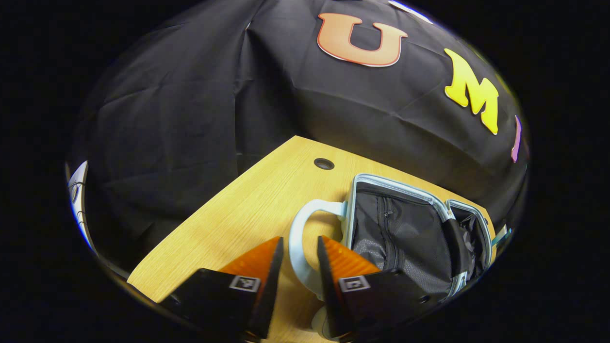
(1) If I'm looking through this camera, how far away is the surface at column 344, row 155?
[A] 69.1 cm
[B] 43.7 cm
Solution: B
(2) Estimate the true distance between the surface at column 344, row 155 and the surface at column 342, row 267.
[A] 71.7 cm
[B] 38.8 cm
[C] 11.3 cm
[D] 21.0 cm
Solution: B
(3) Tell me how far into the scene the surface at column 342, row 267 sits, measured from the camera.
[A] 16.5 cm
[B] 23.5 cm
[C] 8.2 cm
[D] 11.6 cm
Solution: C
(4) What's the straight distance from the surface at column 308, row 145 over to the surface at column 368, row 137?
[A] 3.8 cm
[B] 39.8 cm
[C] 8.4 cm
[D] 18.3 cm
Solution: D
